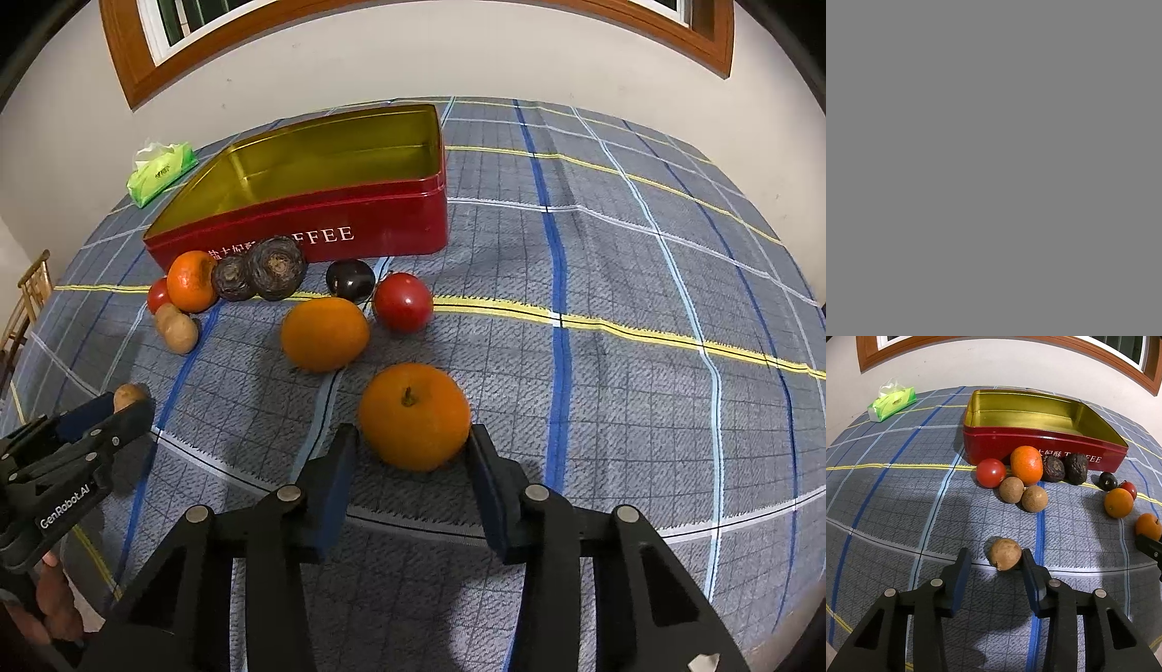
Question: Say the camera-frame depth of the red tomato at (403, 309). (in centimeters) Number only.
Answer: 14.3

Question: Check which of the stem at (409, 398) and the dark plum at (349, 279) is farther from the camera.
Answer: dark plum

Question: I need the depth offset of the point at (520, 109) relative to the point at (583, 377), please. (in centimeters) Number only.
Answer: 22.6

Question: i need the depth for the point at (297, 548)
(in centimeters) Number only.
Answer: 6.1

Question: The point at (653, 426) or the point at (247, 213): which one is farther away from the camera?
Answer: point at (247, 213)

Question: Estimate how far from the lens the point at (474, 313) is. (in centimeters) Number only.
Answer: 16.0

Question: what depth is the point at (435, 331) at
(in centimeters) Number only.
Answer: 15.7

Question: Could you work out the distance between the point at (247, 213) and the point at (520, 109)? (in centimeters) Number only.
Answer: 43.8

